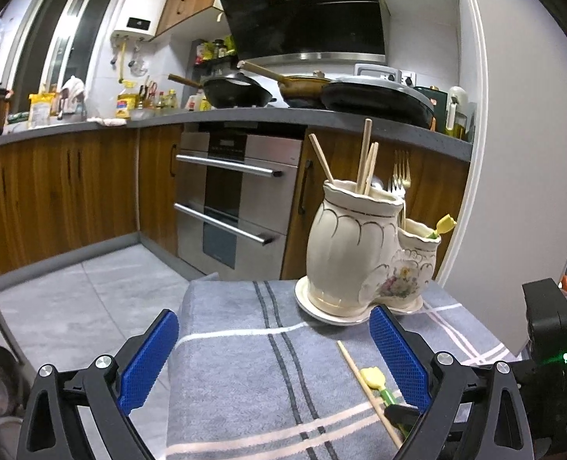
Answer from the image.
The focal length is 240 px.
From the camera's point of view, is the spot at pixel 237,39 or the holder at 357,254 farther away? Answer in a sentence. The spot at pixel 237,39 is the farther one.
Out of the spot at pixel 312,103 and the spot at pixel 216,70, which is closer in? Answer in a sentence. The spot at pixel 312,103 is in front.
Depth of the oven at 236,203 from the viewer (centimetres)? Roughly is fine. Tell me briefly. 81 cm, roughly.
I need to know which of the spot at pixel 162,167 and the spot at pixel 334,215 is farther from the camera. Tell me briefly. Looks like the spot at pixel 162,167.
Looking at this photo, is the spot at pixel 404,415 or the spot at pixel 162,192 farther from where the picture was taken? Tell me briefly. Probably the spot at pixel 162,192.
